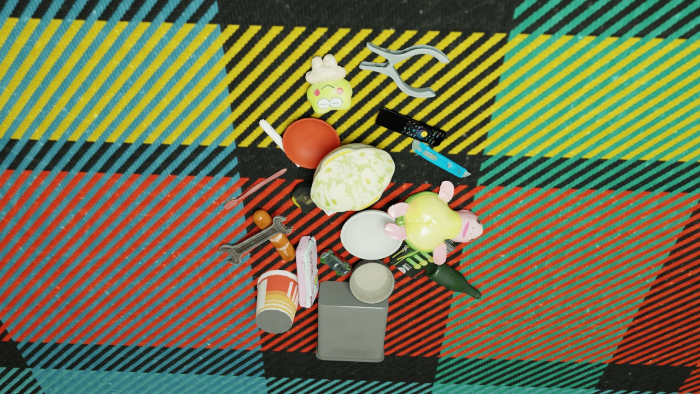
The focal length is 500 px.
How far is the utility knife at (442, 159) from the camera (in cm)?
109.8
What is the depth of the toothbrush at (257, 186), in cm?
115.9
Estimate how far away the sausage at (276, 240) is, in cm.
122.1
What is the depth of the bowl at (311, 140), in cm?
106.4
